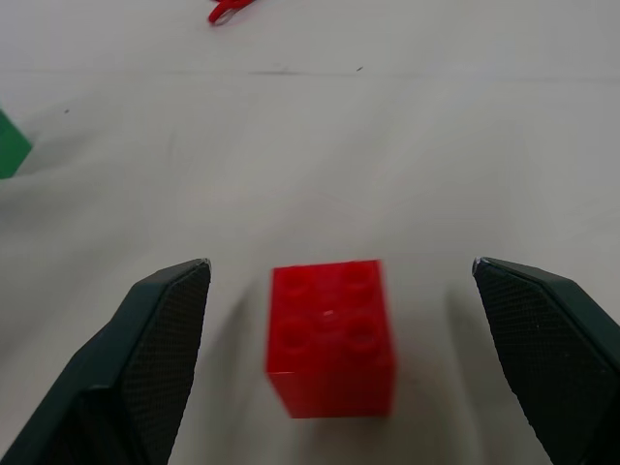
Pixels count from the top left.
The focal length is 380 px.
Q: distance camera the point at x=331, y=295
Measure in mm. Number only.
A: 98
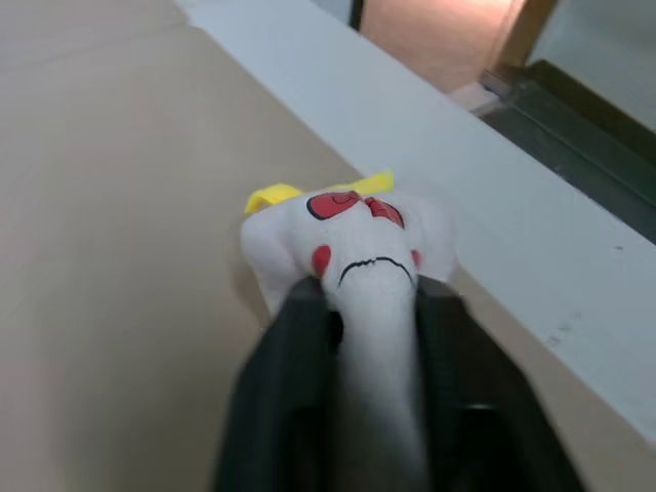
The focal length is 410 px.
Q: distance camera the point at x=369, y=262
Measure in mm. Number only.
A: 81
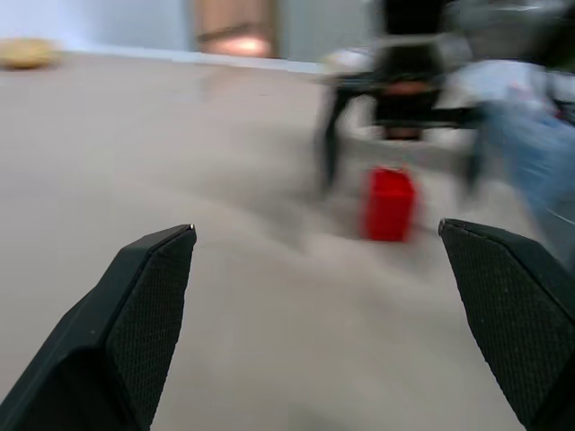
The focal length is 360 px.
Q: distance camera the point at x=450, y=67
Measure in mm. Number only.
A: 219
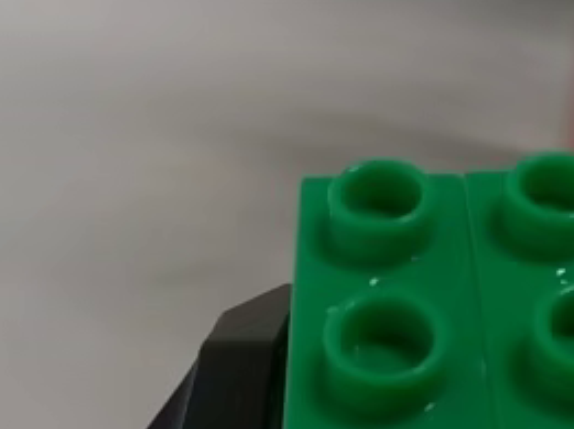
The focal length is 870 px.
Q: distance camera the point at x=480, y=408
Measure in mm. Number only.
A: 65
